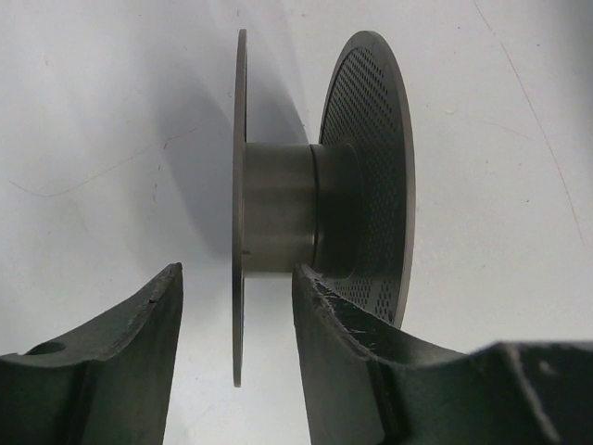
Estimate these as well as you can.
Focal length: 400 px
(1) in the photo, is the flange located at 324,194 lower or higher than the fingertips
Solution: higher
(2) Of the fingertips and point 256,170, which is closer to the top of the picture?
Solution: point 256,170
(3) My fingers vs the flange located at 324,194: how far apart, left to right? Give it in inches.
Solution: 1.7 inches to the right
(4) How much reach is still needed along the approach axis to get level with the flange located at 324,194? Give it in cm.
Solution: 6.0 centimeters
